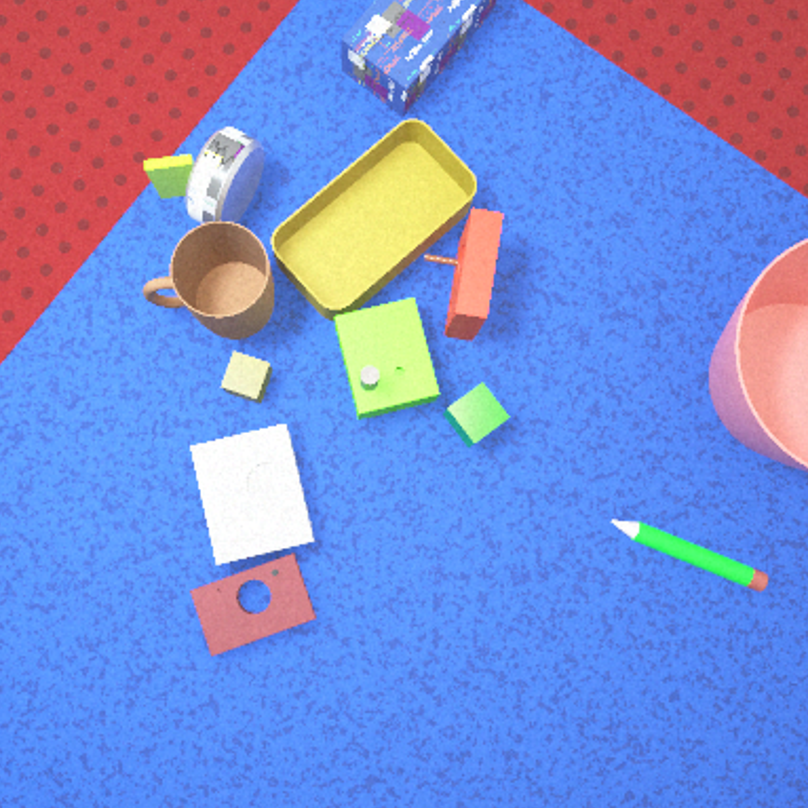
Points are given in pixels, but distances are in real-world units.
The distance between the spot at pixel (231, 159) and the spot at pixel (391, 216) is 16.0 cm.
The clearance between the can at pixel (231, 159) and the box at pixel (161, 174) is 0.7 cm.
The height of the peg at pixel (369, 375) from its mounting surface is 3.4 cm.
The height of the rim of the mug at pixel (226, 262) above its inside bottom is 9.0 cm.
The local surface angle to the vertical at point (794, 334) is 90 deg.
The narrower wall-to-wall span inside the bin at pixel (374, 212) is 8.9 cm.
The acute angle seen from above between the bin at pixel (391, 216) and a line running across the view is 42 deg.
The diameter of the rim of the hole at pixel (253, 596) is 2.9 cm.
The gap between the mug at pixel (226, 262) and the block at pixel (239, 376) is 1.5 cm.
